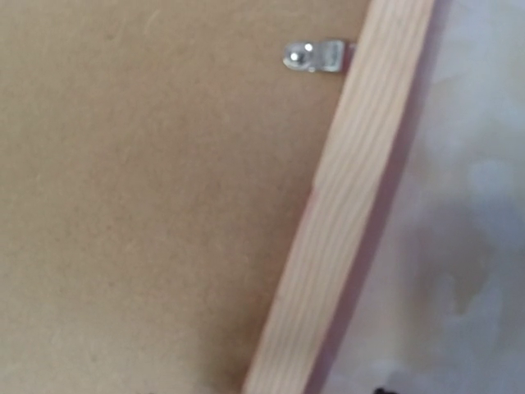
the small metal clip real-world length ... 1.8 centimetres
